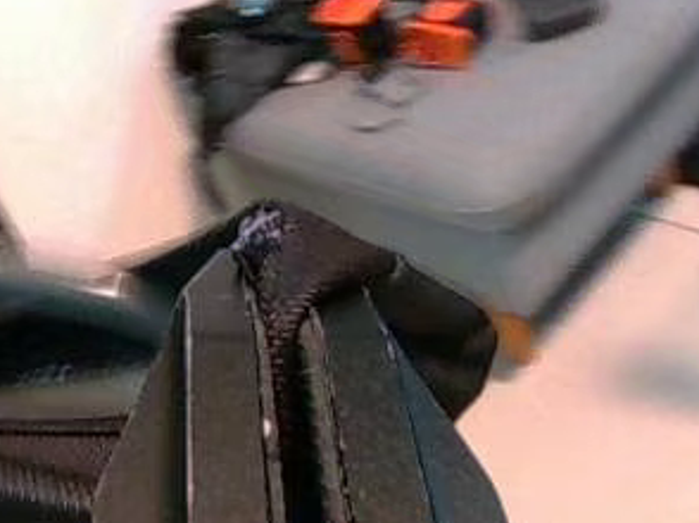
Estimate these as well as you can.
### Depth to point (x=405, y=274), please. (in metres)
Approximately 0.113 m.

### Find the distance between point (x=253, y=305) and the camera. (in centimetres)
It's roughly 9.1 cm from the lens.

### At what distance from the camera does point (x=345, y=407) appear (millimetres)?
Close to 81 mm.

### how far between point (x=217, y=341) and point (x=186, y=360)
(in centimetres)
Best guess: 0.3 cm.

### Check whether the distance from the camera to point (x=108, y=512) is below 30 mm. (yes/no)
No

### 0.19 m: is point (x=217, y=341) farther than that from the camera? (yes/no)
No

